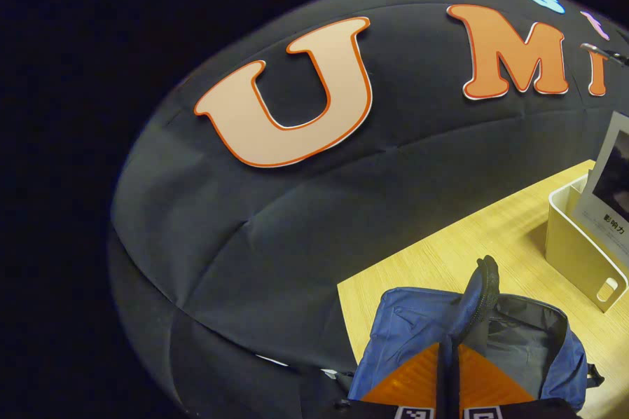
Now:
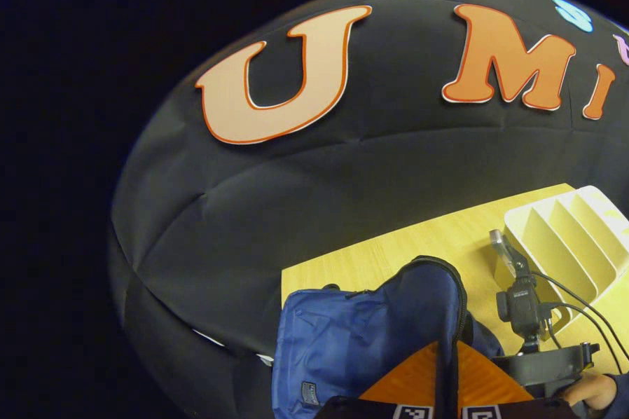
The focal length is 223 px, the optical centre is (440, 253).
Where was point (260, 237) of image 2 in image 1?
[311, 254]
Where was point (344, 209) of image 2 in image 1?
[393, 215]
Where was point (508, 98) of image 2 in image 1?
[522, 88]
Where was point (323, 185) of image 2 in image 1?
[369, 195]
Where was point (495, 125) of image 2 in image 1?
[517, 115]
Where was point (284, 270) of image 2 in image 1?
[339, 284]
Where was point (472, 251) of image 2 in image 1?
[520, 237]
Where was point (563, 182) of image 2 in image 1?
[587, 159]
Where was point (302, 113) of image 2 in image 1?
[335, 128]
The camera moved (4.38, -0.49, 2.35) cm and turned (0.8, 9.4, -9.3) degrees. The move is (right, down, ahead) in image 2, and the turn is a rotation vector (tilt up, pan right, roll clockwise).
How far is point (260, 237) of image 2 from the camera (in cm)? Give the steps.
In image 1: (311, 254)
Lens distortion: too large to triangulate
Depth by eye ≈ 42.1 cm
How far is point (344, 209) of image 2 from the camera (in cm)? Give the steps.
In image 1: (393, 215)
Lens distortion: too large to triangulate
Depth by eye ≈ 50.3 cm
